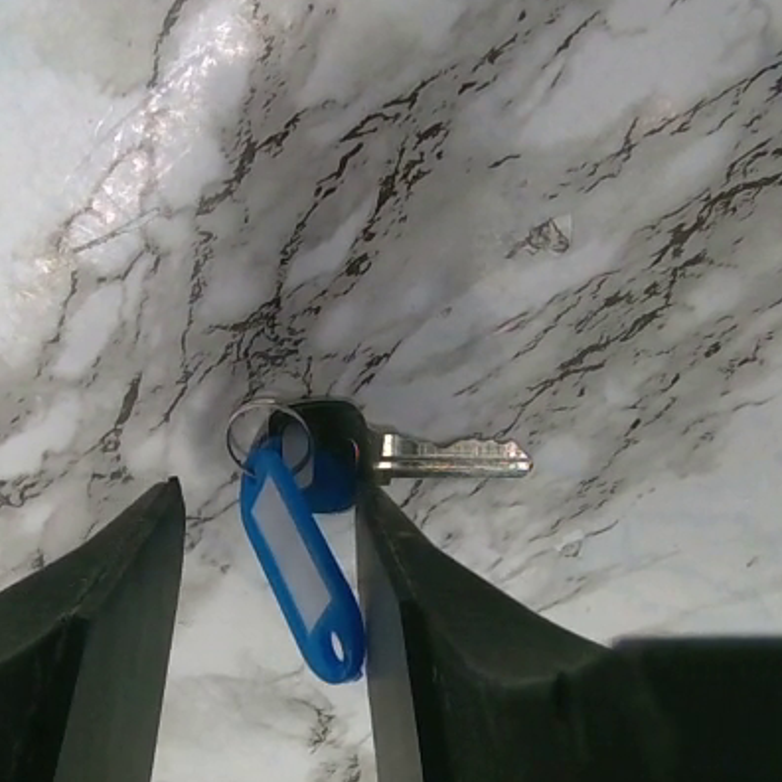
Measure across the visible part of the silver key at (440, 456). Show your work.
Actual span ≈ 3.1 cm
Opposite edges: (374, 456), (528, 456)
Apparent span = 528 − 374 = 154 px
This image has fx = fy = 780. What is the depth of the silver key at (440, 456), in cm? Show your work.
Depth = focal length × actual span ÷ apparent span = 780 × 3.1 ÷ 154 = 15.7 cm
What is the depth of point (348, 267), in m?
0.139
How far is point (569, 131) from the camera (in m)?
0.125
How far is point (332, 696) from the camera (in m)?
0.197
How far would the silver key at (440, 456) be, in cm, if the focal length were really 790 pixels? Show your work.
Depth = focal length × actual span ÷ apparent span = 790 × 3.1 ÷ 154 = 15.9 cm
